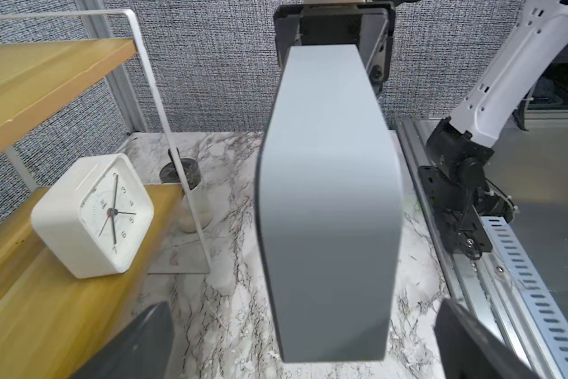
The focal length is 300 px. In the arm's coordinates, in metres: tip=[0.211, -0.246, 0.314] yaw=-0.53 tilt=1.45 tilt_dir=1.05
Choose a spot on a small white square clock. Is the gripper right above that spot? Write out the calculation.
Small white square clock: pixel (91, 217)
Where the gripper would land: (299, 317)
Offset right in the image ≈ -0.177 m
Offset up in the image ≈ 0.127 m
Image right, in the arm's axes = (cos(yaw), sin(yaw)) = (cos(-0.53), sin(-0.53)) = (0.863, -0.506)
Image up, in the arm's axes = (-sin(yaw), cos(yaw)) = (0.506, 0.863)
Move = offset right × image right + offset up × image up = -0.177 × (0.863, -0.506) + 0.127 × (0.506, 0.863) = (-0.088, 0.199) m
Target = tip + move = (0.211, -0.246) + (-0.088, 0.199) = (0.123, -0.047) m
Length of the move = √((-0.088)² + 0.199²) = 0.218 m
Lined up (within 0.02 m)? 0.218 ≥ 0.02, so no
